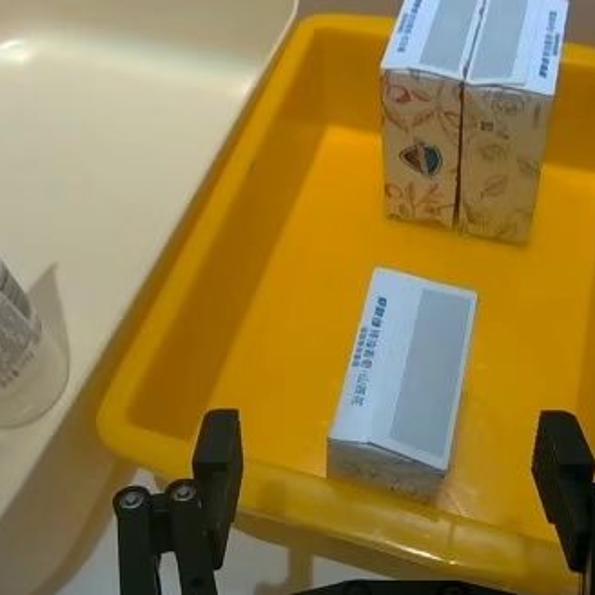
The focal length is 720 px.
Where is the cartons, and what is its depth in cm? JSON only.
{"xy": [401, 361], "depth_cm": 21.2}
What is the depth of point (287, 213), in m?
0.371
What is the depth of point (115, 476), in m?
0.298
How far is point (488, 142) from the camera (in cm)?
30.1
